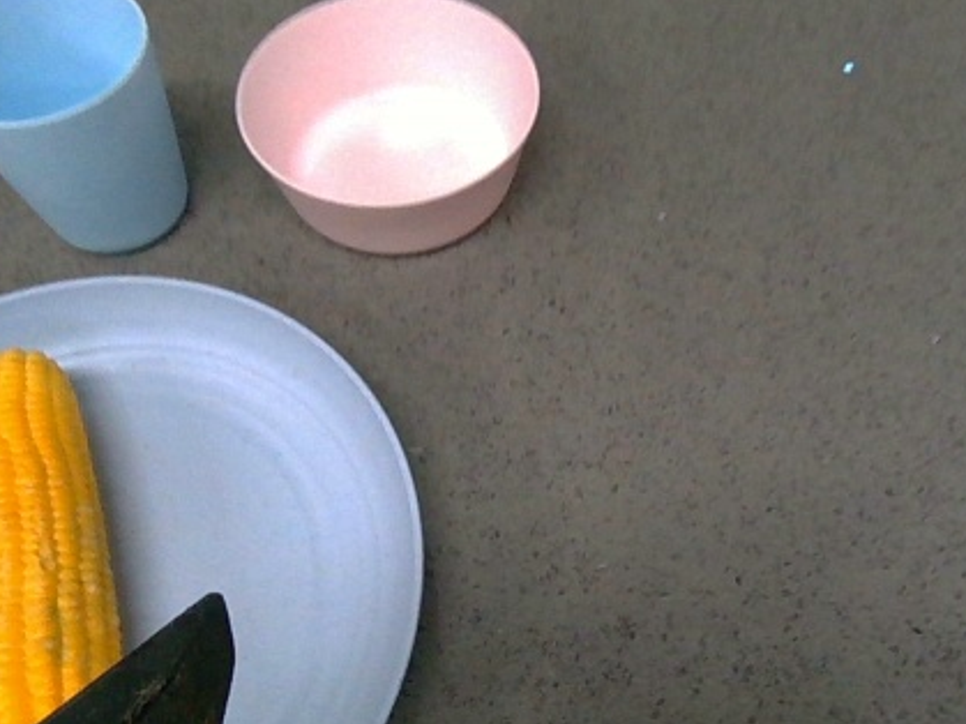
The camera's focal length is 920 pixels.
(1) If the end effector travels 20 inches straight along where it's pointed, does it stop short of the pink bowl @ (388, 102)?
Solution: No
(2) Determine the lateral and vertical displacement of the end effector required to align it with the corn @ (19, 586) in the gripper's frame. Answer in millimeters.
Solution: Left: 149 millimeters and down: 101 millimeters
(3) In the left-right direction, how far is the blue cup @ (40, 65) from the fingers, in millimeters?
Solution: Left: 192 millimeters
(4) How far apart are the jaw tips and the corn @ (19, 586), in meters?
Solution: 0.217 meters
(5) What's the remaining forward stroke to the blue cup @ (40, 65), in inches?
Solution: 11.5 inches
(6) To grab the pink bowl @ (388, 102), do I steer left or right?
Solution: Left
